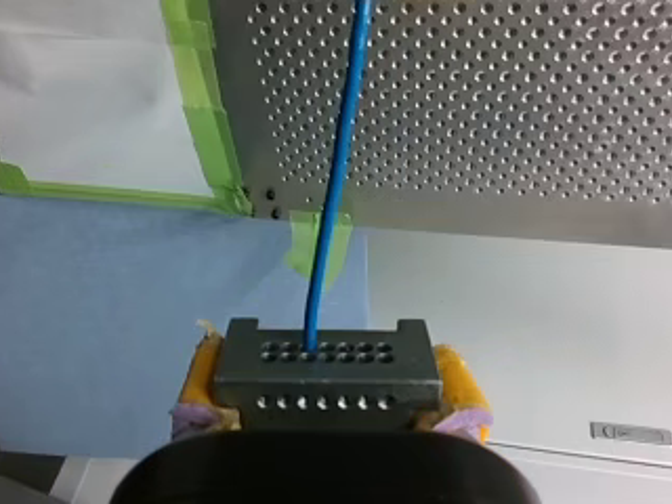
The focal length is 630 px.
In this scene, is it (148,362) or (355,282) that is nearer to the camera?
(355,282)

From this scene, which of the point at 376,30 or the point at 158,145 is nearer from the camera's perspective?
the point at 376,30

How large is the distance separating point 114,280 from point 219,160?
1.006ft

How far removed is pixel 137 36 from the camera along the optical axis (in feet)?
1.886

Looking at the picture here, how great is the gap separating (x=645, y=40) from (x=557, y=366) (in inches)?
27.52

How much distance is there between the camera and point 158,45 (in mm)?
576

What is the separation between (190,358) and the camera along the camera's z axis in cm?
93.6

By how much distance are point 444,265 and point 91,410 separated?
0.684m

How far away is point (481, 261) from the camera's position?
123.0 cm

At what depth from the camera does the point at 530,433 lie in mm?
1006

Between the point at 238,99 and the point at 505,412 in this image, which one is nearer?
the point at 238,99

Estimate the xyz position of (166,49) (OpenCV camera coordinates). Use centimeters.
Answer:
(-15.4, -18.4, 57.8)

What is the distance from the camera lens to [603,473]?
0.971 meters

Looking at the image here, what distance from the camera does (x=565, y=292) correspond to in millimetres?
1168

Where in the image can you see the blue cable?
(341,158)

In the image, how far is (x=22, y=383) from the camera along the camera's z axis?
0.993 meters

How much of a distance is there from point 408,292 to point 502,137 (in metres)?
0.644

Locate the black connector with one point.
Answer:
(328,364)

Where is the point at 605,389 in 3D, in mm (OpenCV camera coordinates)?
(440, 225, 1042)
